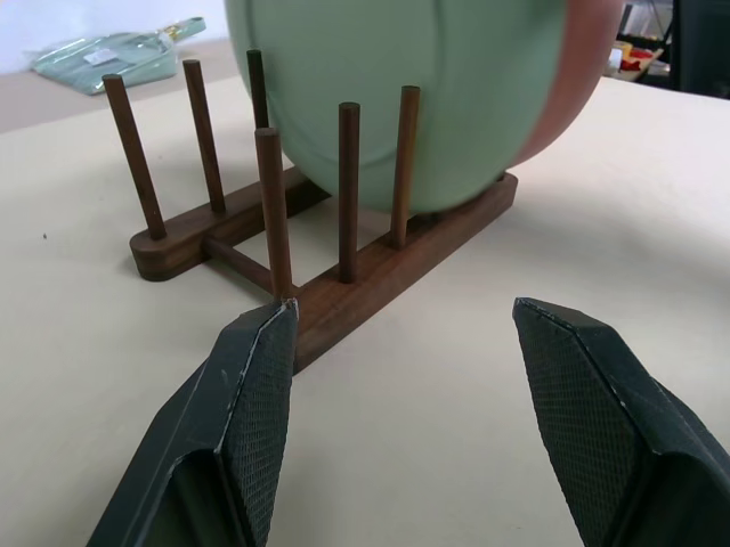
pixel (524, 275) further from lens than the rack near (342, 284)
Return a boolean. True
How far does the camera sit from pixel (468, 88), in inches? About 7.1 inches.
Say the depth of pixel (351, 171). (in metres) About 0.174 metres.
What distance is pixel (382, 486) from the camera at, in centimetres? About 14.0 centimetres.
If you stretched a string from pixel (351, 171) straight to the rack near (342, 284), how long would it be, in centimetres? About 5.3 centimetres.
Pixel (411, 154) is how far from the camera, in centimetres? About 19.9 centimetres.
